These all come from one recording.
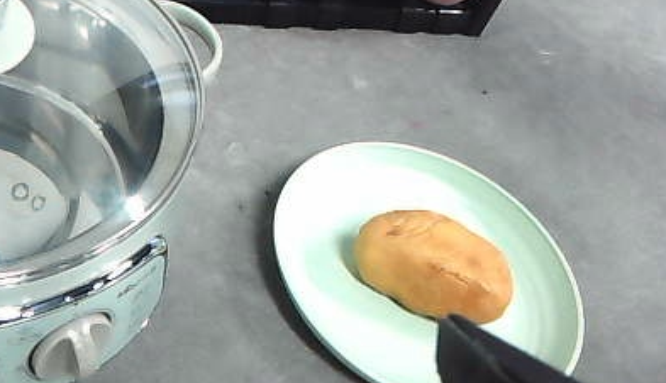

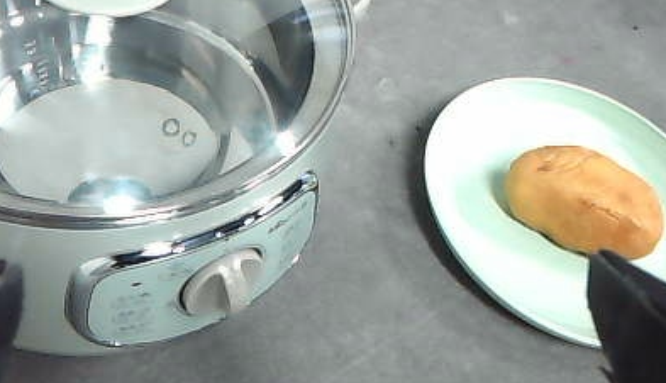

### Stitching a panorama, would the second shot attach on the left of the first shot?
Yes.

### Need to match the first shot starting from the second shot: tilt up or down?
Up.

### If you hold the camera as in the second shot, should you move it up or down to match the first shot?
Up.

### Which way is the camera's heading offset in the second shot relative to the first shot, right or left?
Left.

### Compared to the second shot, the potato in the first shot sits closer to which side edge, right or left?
Left.

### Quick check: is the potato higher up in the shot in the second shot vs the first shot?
Yes.

